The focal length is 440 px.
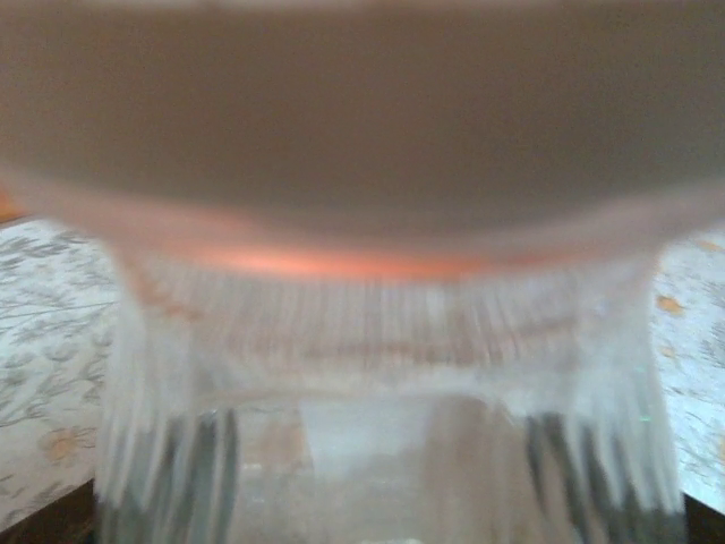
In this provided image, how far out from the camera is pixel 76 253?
30.9 cm

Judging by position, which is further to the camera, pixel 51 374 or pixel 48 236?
pixel 48 236

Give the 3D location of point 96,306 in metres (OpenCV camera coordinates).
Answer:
(-0.166, 0.022, 0.273)

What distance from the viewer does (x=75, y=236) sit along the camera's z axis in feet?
1.062

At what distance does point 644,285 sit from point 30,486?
1.264 ft

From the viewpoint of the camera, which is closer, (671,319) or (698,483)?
(698,483)

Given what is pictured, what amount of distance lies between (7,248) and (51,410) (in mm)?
156

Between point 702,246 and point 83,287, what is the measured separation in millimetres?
472

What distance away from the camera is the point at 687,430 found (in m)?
0.233

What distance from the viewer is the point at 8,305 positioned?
269 mm

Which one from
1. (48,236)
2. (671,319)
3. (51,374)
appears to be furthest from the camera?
(48,236)

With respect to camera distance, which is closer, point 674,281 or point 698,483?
point 698,483

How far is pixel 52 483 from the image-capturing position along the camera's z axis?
194mm

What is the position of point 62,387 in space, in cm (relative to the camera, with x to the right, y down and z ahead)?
(-15.8, 6.1, 23.0)

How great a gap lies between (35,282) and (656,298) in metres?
0.423

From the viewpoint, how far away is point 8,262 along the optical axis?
298 mm

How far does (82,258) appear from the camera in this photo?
0.306 m

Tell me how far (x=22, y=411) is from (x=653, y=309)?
15.04 inches

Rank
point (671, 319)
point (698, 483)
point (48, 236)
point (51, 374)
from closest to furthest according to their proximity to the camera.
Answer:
point (698, 483), point (51, 374), point (671, 319), point (48, 236)

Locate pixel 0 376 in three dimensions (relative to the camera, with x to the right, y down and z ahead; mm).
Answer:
(-192, 56, 232)

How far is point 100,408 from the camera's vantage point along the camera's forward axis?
222 mm

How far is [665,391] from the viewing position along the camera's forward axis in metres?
0.251

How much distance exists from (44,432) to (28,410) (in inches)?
0.70
